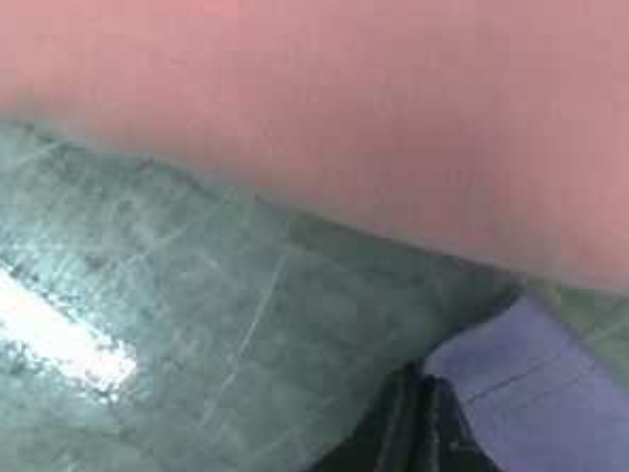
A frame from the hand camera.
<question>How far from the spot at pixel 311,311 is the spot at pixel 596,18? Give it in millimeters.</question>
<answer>Around 71 mm, point to point.</answer>
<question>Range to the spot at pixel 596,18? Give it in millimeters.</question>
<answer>It's about 102 mm away.</answer>
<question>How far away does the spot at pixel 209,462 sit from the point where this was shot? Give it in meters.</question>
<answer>It's 0.152 m away.</answer>
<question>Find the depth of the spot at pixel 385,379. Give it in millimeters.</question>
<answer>Estimated at 150 mm.</answer>
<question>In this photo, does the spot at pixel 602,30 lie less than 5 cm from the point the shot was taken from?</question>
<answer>no</answer>
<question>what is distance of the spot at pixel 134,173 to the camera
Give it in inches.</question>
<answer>Roughly 5.6 in.</answer>
